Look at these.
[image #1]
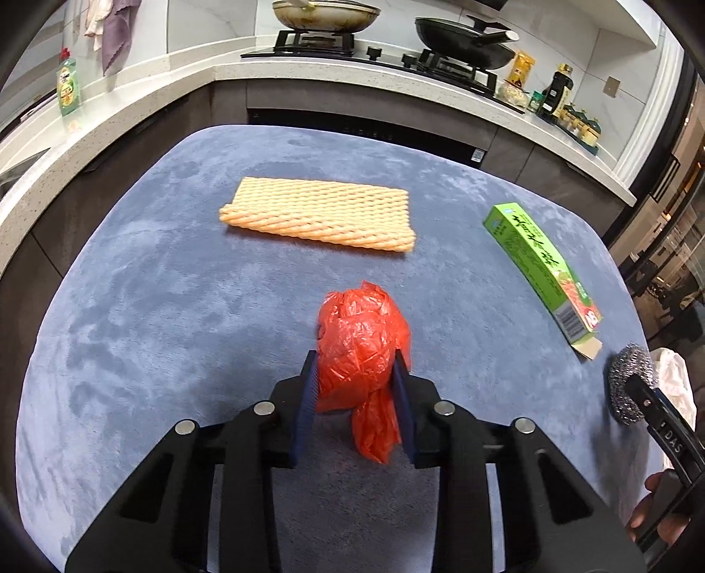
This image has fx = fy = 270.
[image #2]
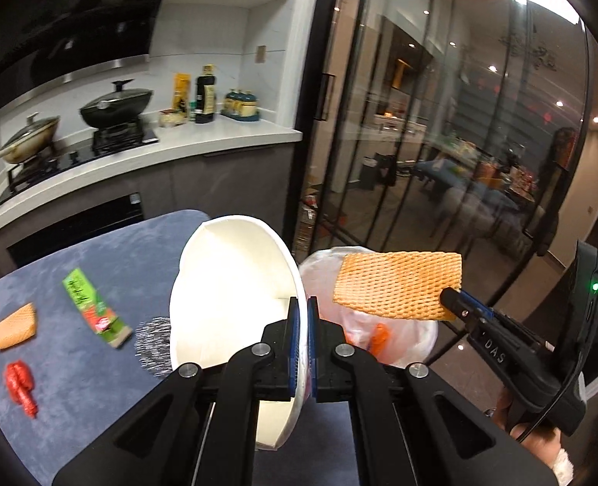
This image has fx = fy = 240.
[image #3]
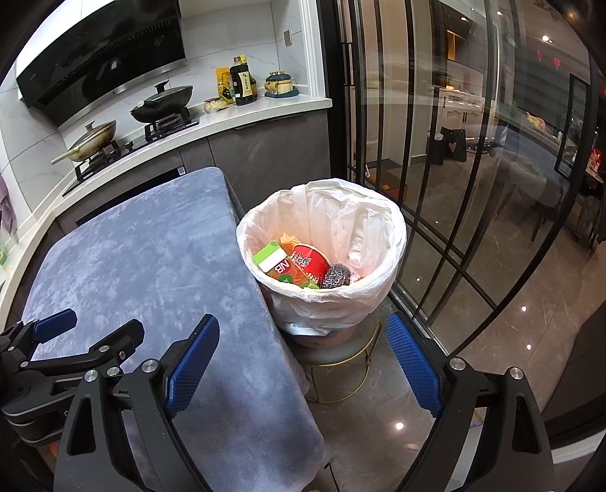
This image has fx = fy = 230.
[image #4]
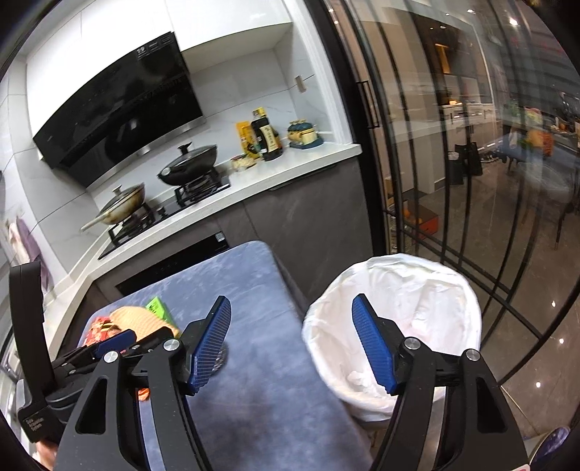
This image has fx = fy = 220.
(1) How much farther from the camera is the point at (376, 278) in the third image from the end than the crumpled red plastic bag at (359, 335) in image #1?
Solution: 115 millimetres
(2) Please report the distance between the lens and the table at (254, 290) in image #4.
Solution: about 417 millimetres
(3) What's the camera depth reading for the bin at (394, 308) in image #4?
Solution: about 391 millimetres
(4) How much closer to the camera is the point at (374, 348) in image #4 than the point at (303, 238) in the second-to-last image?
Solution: 407 millimetres
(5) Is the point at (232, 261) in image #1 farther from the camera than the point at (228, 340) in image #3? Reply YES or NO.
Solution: NO
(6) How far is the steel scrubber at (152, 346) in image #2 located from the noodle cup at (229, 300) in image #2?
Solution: about 141 millimetres
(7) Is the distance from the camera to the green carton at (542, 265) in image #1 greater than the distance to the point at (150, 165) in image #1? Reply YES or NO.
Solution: NO
